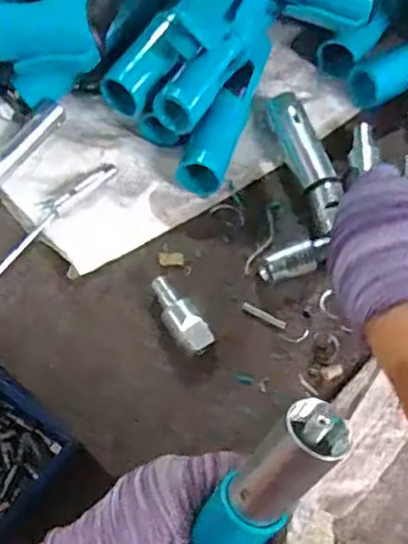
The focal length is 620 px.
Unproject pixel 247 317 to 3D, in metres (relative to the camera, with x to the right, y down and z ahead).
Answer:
(0.026, 0.029, 0.386)

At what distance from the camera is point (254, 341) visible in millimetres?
381

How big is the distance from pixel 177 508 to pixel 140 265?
0.170 m

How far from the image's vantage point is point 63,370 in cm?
35.7

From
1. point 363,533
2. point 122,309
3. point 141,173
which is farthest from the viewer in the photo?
point 141,173

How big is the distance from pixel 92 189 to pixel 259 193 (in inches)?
4.33

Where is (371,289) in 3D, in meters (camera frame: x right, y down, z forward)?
(0.076, 0.010, 0.301)

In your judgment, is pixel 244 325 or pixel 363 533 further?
pixel 244 325

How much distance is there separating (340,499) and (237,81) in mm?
272

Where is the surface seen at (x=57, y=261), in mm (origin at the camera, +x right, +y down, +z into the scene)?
(-94, -6, 390)

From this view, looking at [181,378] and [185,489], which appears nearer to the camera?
[185,489]

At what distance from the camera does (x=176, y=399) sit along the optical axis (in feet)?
1.185

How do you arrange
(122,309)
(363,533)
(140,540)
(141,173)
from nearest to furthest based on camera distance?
(140,540) < (363,533) < (122,309) < (141,173)

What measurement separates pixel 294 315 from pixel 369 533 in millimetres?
133

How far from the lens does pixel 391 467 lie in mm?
353

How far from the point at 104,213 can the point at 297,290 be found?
133 millimetres

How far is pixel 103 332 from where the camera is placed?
37.1 cm

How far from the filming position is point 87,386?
35.4 cm

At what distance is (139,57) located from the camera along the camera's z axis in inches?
15.74

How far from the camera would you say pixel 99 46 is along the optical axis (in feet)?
1.284

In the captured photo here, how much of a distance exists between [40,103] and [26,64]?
36 mm

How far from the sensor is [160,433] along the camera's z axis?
0.356m

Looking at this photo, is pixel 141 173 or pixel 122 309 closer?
pixel 122 309
